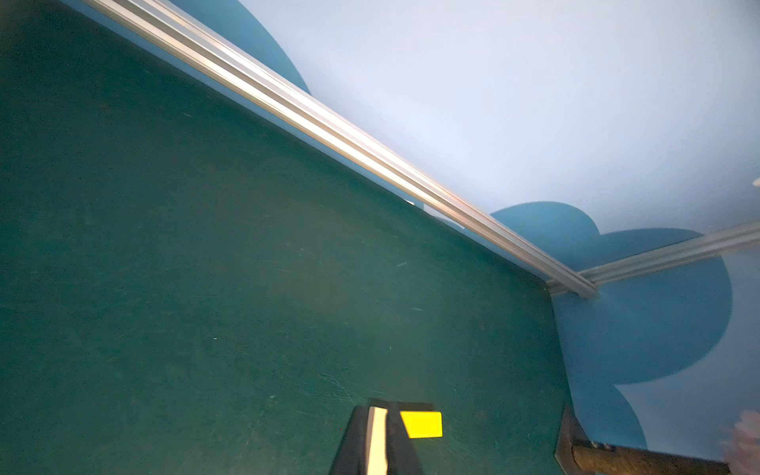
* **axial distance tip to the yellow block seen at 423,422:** 165 mm
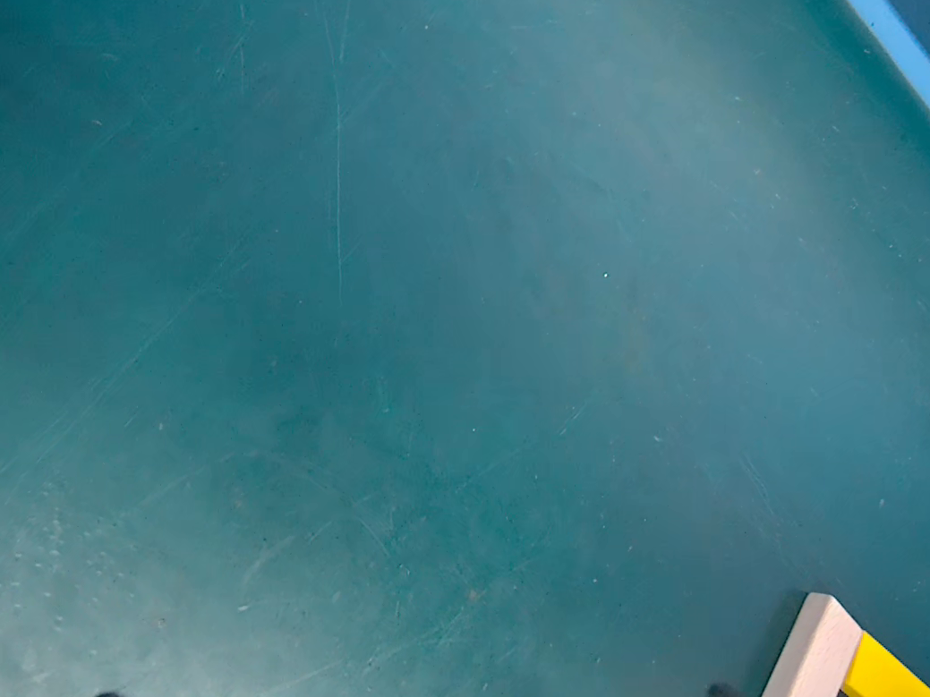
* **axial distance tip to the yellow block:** 140 mm
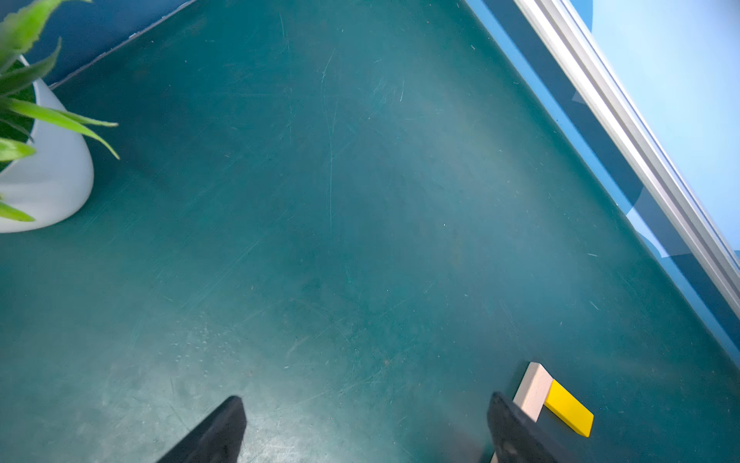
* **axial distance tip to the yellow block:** 136 mm
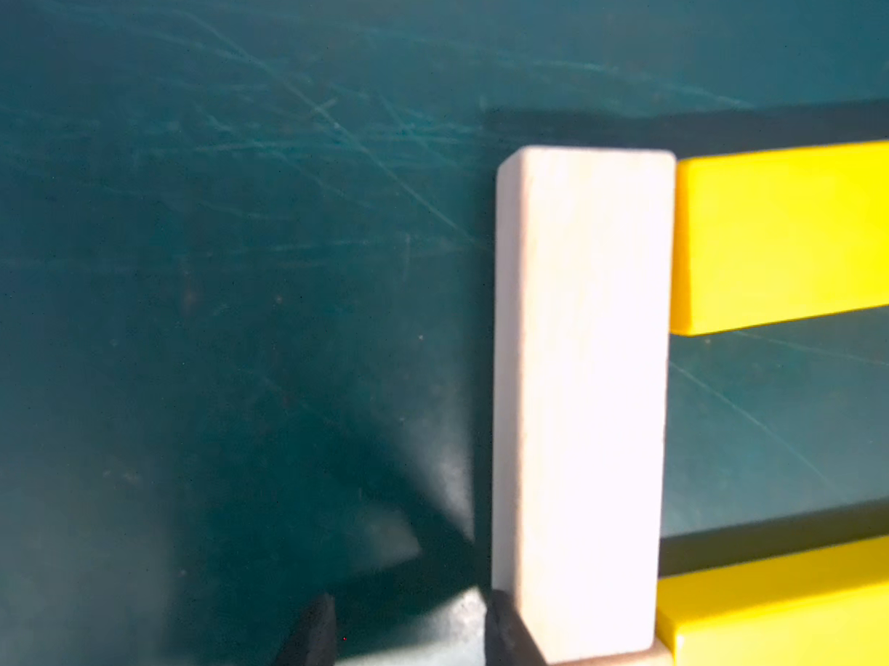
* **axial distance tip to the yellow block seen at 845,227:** 23 mm
